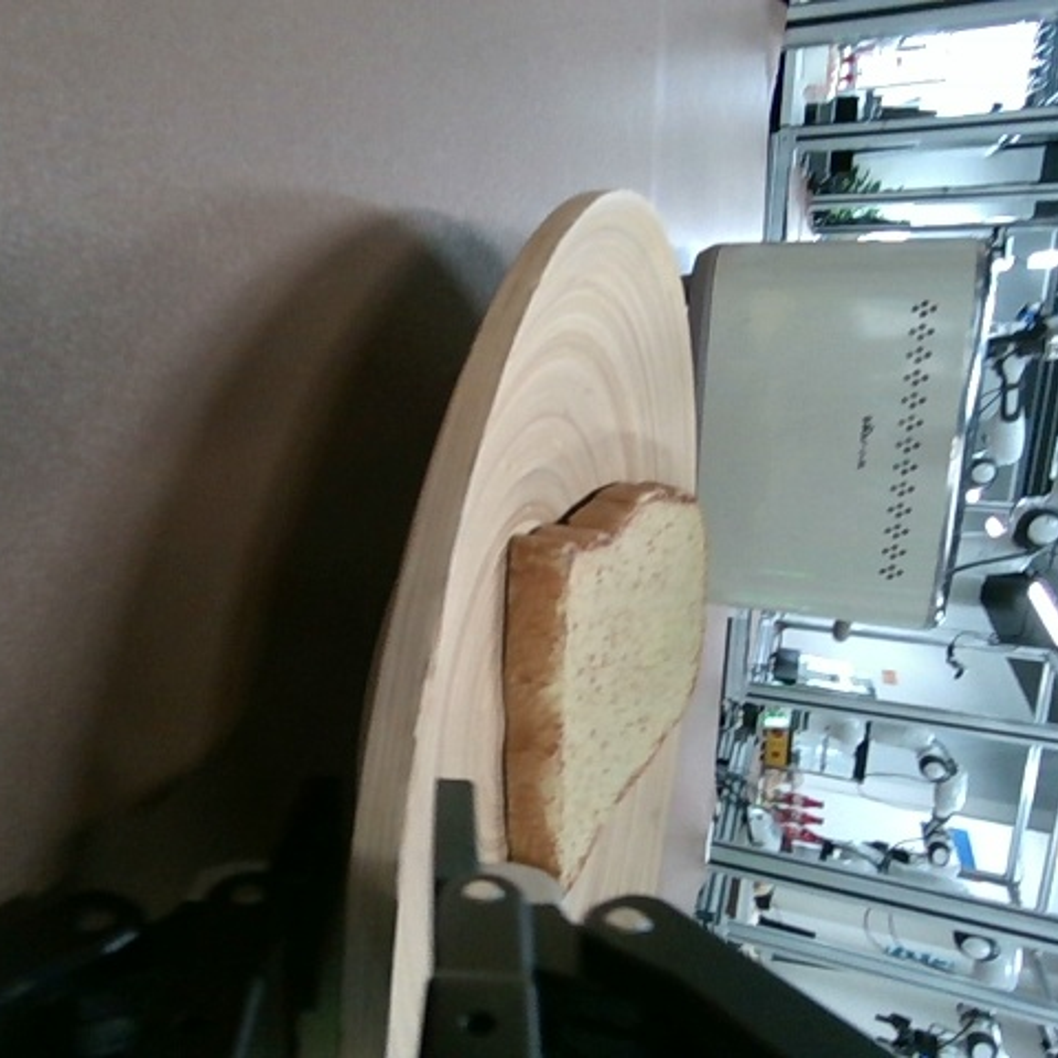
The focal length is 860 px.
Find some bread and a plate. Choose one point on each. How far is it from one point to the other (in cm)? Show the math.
Bread: at (611, 664), depth ≈ 27.7 cm
Plate: at (558, 483), depth ≈ 26.3 cm
Gap in the image plane ≈ 6.1 cm
Depth gap = 27.7 − 26.3 = 1.4 cm
Straight-line distance = √(gap in the image plane² + depth gap²) = √(6.1² + 1.4²) = 6.3 cm
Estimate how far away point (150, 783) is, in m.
0.132
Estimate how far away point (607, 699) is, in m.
0.277
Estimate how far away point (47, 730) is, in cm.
11.2
